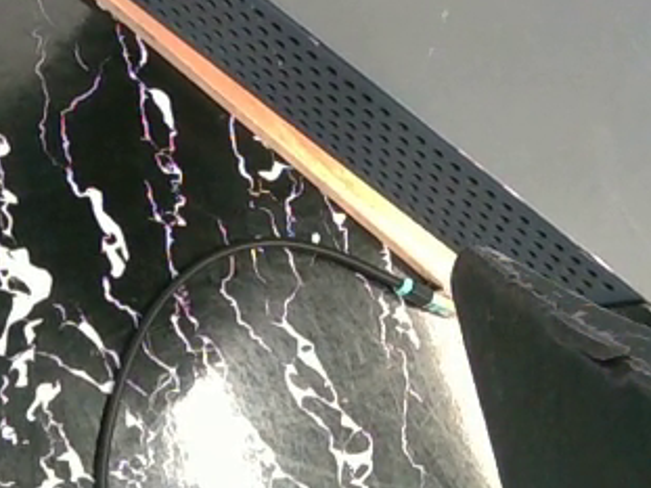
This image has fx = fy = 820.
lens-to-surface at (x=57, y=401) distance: 427 mm
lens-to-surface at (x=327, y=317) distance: 496 mm
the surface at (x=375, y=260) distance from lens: 514 mm
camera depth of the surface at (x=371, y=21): 176 mm
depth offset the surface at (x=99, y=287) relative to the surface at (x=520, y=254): 241 mm
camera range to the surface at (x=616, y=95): 196 mm
